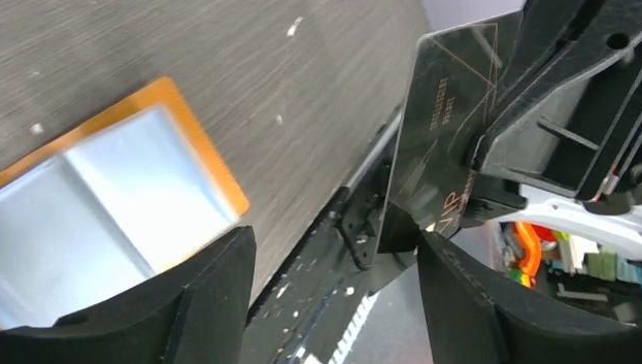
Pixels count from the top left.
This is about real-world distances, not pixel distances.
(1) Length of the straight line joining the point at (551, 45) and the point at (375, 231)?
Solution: ~13.0 in
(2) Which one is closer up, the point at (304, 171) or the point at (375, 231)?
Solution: the point at (304, 171)
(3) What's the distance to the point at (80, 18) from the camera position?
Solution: ~10.2 in
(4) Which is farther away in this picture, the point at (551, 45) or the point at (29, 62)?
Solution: the point at (29, 62)
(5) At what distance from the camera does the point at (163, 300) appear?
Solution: ~3.3 in
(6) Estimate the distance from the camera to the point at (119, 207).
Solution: ~10.3 in
